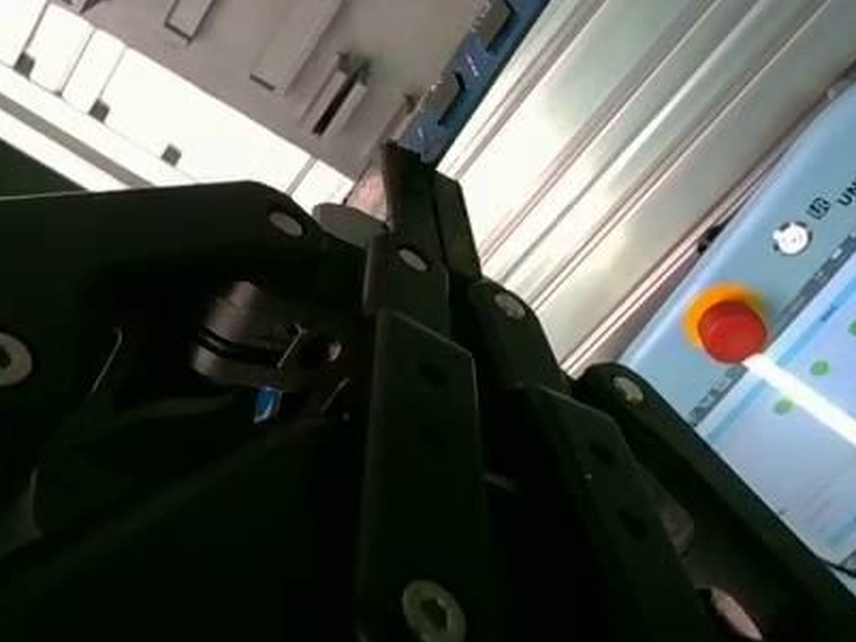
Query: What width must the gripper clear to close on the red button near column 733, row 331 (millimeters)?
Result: 27 millimeters.
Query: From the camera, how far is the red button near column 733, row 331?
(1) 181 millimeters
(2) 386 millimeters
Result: 2
